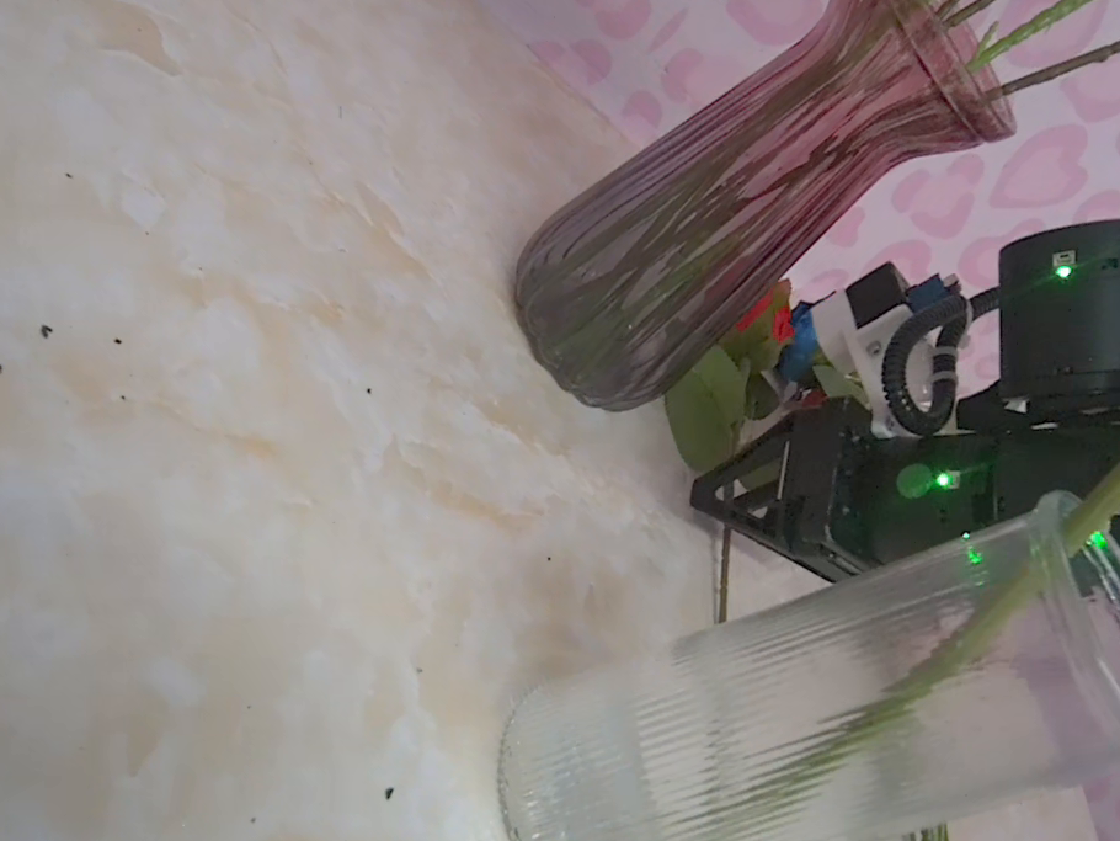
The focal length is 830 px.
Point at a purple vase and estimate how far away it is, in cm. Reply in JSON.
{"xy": [656, 260], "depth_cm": 37.5}
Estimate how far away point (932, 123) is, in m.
0.31
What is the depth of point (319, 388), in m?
0.32
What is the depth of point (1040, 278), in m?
0.33
